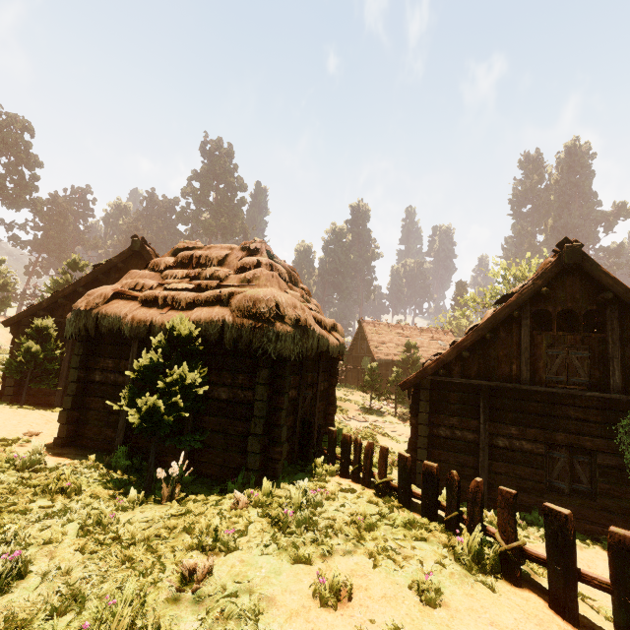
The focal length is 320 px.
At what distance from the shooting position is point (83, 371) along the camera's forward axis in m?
8.76

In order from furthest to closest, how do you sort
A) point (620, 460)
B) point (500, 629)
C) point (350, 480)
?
point (620, 460)
point (350, 480)
point (500, 629)

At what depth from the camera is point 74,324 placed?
8633mm

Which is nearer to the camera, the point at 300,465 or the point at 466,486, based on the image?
the point at 300,465

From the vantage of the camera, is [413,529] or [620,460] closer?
[413,529]

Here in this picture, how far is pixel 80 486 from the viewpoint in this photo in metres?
5.69

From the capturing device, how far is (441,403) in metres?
10.2

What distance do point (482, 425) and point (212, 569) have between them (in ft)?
28.3

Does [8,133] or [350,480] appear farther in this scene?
[8,133]

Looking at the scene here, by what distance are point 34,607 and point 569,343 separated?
12.1 m

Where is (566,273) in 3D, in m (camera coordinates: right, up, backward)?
(7.66, 1.27, -9.59)

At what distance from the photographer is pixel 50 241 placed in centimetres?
5872

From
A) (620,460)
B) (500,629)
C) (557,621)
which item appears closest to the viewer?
(500,629)

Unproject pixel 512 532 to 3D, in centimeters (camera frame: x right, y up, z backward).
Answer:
(259, -285, -414)

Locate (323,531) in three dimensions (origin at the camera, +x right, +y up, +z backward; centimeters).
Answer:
(12, -316, -461)

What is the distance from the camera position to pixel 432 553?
438cm

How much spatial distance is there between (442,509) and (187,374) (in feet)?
17.6

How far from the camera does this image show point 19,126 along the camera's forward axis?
159 ft

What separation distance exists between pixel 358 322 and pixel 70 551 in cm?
3454

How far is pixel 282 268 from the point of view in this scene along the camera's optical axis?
9.51 m

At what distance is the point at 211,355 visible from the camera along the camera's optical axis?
7.89 meters

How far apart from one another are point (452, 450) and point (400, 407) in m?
20.6

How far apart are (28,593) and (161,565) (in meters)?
1.22
